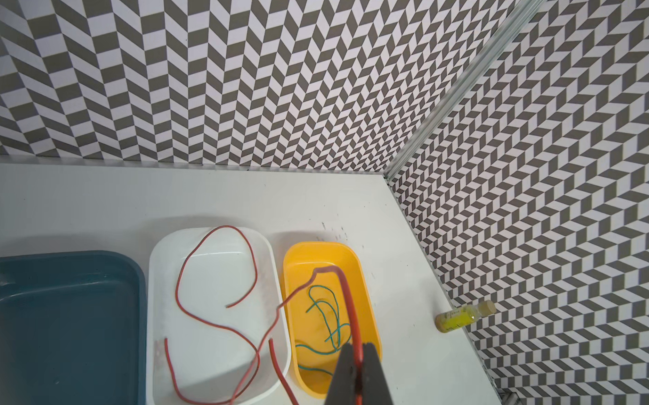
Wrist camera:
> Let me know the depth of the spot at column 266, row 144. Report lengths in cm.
58.3 centimetres
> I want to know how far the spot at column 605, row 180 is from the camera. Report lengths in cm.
40.8 centimetres
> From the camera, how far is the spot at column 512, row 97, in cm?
53.8 centimetres
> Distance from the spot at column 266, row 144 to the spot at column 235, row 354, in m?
0.411 metres
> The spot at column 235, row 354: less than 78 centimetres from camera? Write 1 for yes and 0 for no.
1
